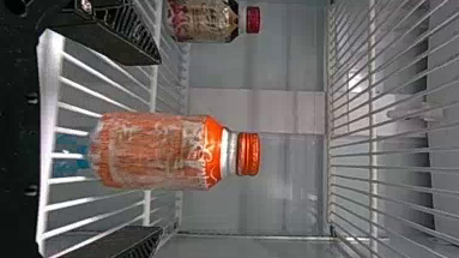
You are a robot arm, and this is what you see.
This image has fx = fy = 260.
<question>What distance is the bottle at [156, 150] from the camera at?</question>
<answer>Approx. 19.5 cm.</answer>
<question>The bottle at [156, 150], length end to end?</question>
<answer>Approx. 12.8 cm.</answer>
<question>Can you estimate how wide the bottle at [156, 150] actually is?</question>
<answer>Approx. 5.8 cm.</answer>
